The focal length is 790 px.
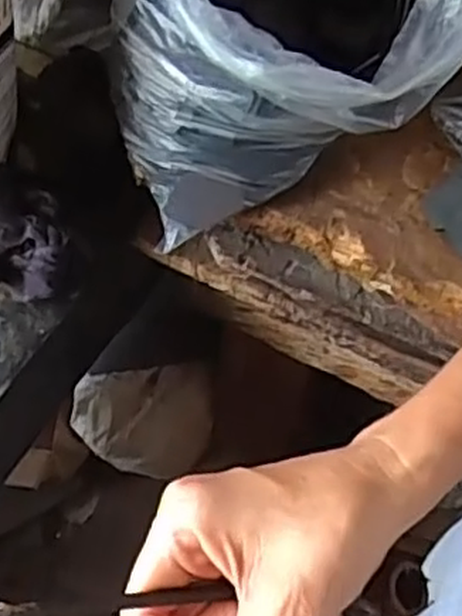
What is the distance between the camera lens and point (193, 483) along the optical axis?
29.2 cm

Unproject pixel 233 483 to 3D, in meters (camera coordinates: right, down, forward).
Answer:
(0.001, 0.064, 0.291)

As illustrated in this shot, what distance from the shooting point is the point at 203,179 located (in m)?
0.548

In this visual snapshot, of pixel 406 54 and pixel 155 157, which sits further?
pixel 155 157

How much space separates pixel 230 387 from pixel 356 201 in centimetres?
51.3

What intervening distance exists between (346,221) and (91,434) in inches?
20.98

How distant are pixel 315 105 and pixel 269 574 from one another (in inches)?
11.25

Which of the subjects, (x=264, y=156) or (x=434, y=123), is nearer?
(x=264, y=156)

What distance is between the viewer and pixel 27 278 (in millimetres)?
581

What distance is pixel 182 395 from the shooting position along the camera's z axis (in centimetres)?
101.0

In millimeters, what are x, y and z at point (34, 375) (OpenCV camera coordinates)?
(-152, 53, 604)

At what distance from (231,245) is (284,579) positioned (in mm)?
365

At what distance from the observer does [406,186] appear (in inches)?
23.29

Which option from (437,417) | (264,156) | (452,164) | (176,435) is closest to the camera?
(437,417)

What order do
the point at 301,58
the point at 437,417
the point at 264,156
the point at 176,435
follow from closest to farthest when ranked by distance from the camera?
the point at 437,417, the point at 301,58, the point at 264,156, the point at 176,435

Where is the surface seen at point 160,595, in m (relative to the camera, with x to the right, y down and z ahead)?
(-0.025, 0.104, 0.285)

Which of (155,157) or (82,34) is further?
(82,34)

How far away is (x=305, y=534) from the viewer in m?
0.280

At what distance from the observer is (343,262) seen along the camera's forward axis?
0.567 m

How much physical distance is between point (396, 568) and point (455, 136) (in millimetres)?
386

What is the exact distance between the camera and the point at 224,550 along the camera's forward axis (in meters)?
0.283

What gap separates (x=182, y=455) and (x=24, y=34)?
22.27 inches

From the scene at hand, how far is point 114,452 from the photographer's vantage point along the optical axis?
1018mm
